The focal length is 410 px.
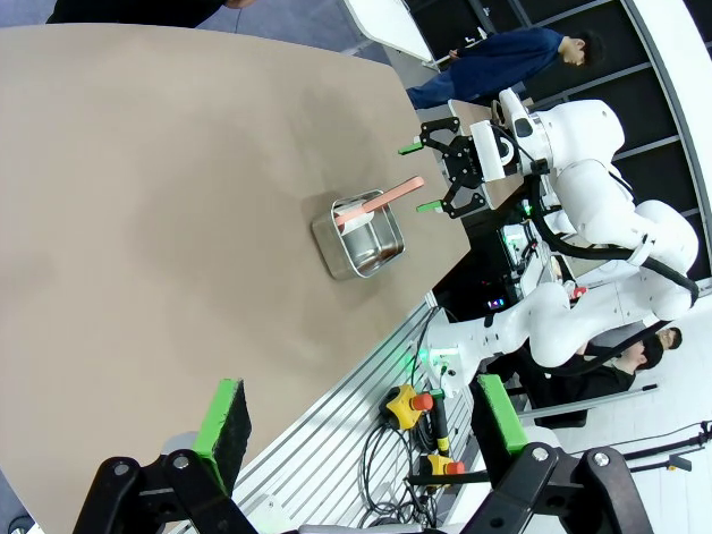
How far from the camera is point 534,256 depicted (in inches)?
92.88

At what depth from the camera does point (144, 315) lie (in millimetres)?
388

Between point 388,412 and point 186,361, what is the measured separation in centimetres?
60.3

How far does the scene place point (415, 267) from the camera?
88.0 centimetres

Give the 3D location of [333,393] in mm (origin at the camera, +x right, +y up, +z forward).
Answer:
(-44, -253, 795)

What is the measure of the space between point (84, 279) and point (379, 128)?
74.9cm

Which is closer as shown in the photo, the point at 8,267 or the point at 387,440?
the point at 8,267

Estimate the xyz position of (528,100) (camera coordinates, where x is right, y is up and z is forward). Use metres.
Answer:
(1.712, 1.657, 3.610)

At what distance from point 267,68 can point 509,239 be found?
5.681 ft

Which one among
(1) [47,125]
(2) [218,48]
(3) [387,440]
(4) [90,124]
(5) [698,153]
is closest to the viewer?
(1) [47,125]

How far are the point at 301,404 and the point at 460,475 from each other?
450mm

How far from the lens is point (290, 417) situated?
50.6cm

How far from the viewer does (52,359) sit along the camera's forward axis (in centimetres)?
29.8

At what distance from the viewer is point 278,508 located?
59.9 centimetres

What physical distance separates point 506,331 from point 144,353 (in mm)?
871

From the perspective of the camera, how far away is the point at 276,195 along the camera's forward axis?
0.596 metres

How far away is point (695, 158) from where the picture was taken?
2880 millimetres

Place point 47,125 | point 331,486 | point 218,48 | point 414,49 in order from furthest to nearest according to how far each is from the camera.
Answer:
1. point 414,49
2. point 331,486
3. point 218,48
4. point 47,125

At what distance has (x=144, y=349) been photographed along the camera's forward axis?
1.241 ft

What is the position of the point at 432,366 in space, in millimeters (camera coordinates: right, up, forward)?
(209, -272, 1089)

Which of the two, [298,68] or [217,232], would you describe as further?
[298,68]

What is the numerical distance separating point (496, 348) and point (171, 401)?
2.800 ft
